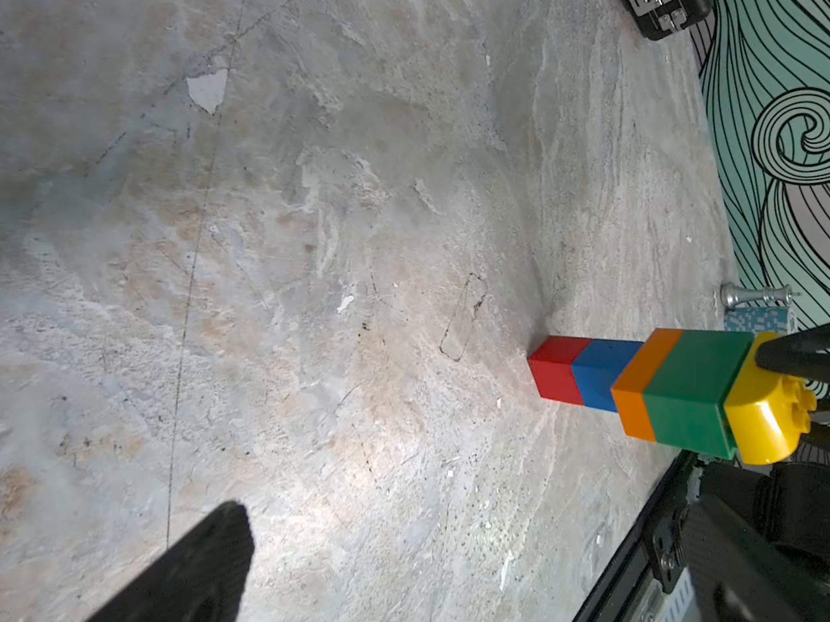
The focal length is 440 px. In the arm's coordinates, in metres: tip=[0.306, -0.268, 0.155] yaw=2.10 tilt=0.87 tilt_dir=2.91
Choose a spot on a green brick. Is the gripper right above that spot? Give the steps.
Green brick: pixel (687, 391)
Where the gripper would land: (268, 410)
Gap right in the picture ≈ 0.175 m
Gap up in the picture ≈ 0.004 m
Picture right, in the arm's axes = (cos(yaw), sin(yaw)) = (cos(2.10), sin(2.10)) = (-0.505, 0.863)
Picture up, in the arm's axes = (-sin(yaw), cos(yaw)) = (-0.863, -0.505)
Move = gap right * picture right + gap up * picture up = 0.175 * (-0.505, 0.863) + 0.004 * (-0.863, -0.505) = (-0.092, 0.149) m
New position = tip + move = (0.306, -0.268) + (-0.092, 0.149) = (0.214, -0.119) m
Distance to move = sqrt((-0.092)^2 + 0.149^2) = 0.175 m
Lined up (within 0.02 m)? 0.175 >= 0.02, so no
